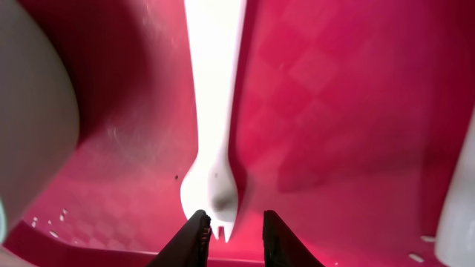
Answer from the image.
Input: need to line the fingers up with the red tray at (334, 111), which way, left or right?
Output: Right!
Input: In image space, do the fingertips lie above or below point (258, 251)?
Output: In the image, the fingertips are above point (258, 251).
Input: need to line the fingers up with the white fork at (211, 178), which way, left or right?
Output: Left!
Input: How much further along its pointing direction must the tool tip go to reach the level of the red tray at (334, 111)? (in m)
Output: Still 0.008 meters.
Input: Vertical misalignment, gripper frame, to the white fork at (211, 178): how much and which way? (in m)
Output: That's 0.007 meters up, gripper frame.
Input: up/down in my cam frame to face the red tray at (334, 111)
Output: Direction: up.
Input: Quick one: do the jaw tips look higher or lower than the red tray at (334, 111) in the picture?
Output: The jaw tips are lower in the picture.
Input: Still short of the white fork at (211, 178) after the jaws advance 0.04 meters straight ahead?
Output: no
